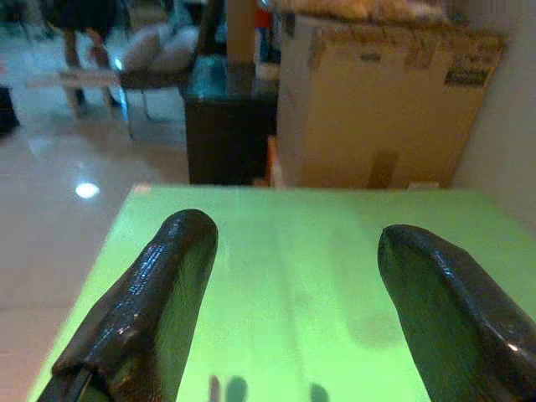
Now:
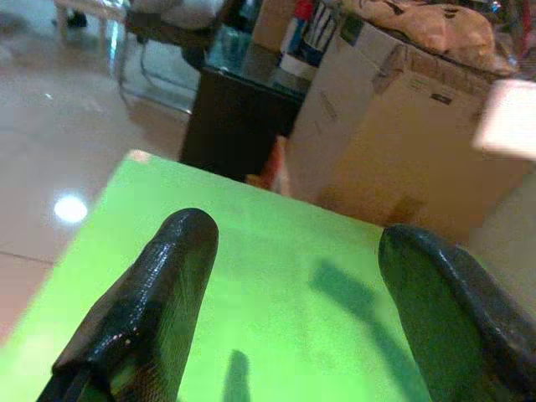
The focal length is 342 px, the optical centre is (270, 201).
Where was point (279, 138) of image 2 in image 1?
[269, 139]
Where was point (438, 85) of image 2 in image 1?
[362, 49]
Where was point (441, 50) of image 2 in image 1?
[365, 15]
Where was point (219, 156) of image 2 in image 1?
[223, 170]
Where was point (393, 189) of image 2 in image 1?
[362, 149]
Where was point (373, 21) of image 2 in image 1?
[303, 11]
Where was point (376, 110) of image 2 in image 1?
[317, 86]
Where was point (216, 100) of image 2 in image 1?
[204, 123]
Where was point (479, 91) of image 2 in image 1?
[401, 40]
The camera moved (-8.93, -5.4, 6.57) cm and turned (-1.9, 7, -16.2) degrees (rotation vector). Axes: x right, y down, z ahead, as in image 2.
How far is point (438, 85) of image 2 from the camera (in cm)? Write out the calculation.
Match in image 1: (362, 49)
Lens distortion: small
Without the rotation = (362, 49) rotated by (1.9, -7, 16.2) degrees = (359, 66)
Disparity in x = 359 - 438 = -79 px
Pixels from centre = 359 - 270 = 89 px
Depth = (focal length · move right - pixels from centre · move ahead) / disparity = (342 · (-8.93) - 89 · 6.57) / (-79) = (-3054.06 - 584.73) / (-79) = -3638.79 / (-79) = 46.1 cm
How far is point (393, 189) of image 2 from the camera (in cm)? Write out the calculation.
Match in image 1: (362, 149)
Lens distortion: small
Without the rotation = (362, 149) rotated by (1.9, -7, 16.2) degrees = (331, 160)
Disparity in x = 331 - 393 = -62 px
Pixels from centre = 331 - 270 = 61 px
Depth = (focal length · move right - pixels from centre · move ahead) / disparity = (342 · (-8.93) - 61 · 6.57) / (-62) = (-3054.06 - 400.77) / (-62) = -3454.83 / (-62) = 55.7 cm
